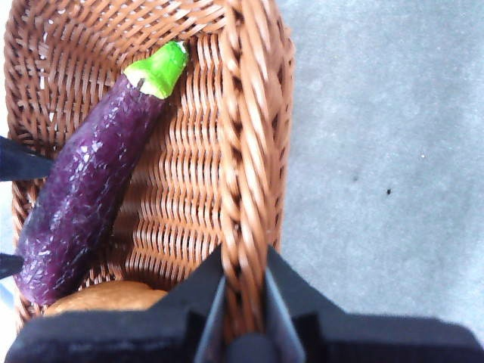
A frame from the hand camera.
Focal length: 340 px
Pick the farther one: the orange-brown potato-like tuber or the braid.
Answer:
orange-brown potato-like tuber
Whats the length of the purple eggplant
I need it in inches.
Answer:
6.0
